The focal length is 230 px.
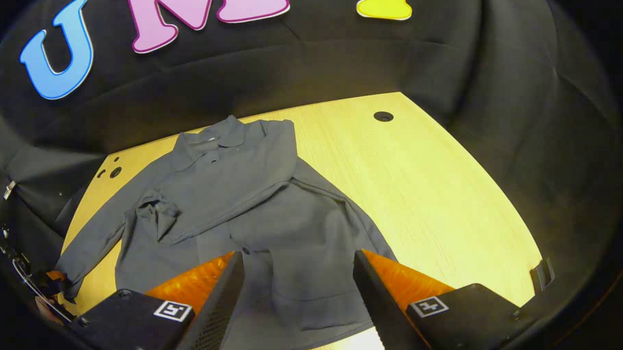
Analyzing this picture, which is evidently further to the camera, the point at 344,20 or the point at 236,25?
the point at 344,20

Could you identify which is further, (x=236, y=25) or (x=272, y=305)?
(x=236, y=25)

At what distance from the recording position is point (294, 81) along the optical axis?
1.747 feet

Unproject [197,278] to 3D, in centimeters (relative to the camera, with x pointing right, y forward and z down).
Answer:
(-6.3, 10.1, 6.9)

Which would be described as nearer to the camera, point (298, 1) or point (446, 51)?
point (298, 1)

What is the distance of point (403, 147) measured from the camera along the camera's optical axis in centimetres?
46.7

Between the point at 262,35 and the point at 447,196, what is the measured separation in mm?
532

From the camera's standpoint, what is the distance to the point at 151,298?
0.063m

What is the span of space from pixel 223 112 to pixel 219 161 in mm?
187

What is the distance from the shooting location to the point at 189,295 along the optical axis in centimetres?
8.2

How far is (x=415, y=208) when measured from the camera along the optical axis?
0.352 metres

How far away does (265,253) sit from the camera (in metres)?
0.310

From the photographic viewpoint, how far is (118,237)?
1.072 feet

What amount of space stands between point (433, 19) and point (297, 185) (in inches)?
24.99

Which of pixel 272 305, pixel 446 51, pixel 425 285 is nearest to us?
pixel 425 285

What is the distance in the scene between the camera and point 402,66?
1.796 feet

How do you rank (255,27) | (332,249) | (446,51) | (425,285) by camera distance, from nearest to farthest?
(425,285)
(332,249)
(255,27)
(446,51)

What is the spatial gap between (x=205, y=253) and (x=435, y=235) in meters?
0.381

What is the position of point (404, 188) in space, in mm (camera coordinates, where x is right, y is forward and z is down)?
(176, 388, 30)

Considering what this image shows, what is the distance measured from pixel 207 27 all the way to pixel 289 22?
0.583 ft

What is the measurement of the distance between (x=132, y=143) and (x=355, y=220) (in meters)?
0.744

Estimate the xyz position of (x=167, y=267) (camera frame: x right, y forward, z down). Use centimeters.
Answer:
(-24.6, 29.3, 19.0)

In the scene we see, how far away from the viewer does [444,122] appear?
67.5cm
